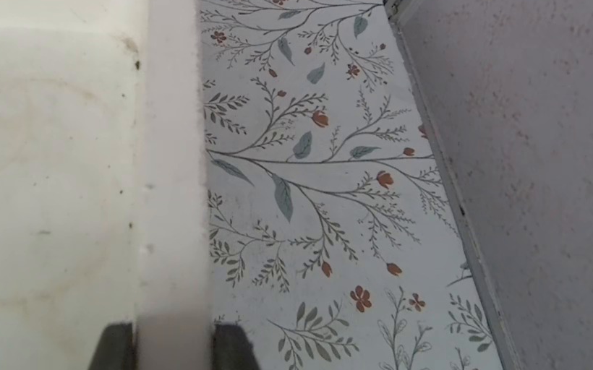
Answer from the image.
please estimate depth for pixel <578, 53>
Give it in centimetres. Leave out the unit. 44.0
What is the distance between the camera and pixel <538, 260>, in centimetres? Leave out the unit. 49.0
Say the depth of pixel <376, 181>. Give it in centimetres. Leave out the unit. 48.0
Which object has the greater depth, pixel <4, 56> or pixel <524, 165>? pixel <524, 165>
